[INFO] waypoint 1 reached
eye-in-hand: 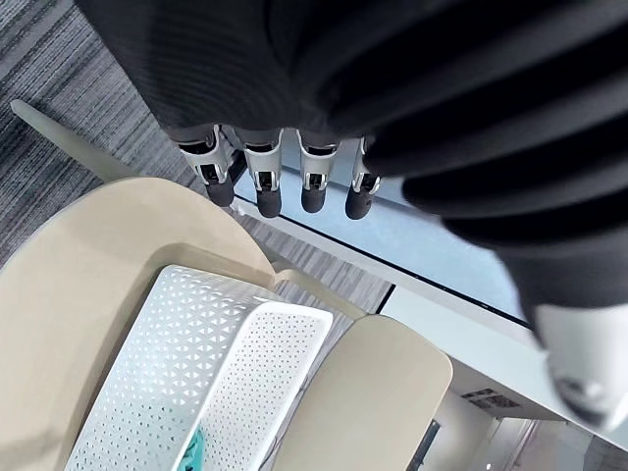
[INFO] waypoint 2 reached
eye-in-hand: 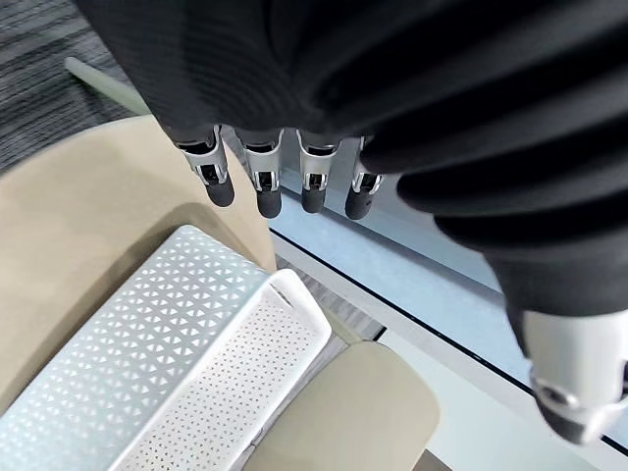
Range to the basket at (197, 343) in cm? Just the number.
21.7

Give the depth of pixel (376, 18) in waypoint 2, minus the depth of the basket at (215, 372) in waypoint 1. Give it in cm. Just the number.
-20.0

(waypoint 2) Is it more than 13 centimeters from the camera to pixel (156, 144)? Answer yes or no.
Yes.

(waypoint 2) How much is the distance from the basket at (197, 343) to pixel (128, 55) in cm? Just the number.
19.6

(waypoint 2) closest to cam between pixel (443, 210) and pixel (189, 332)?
pixel (443, 210)

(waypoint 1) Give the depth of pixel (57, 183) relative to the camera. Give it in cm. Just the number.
60.0

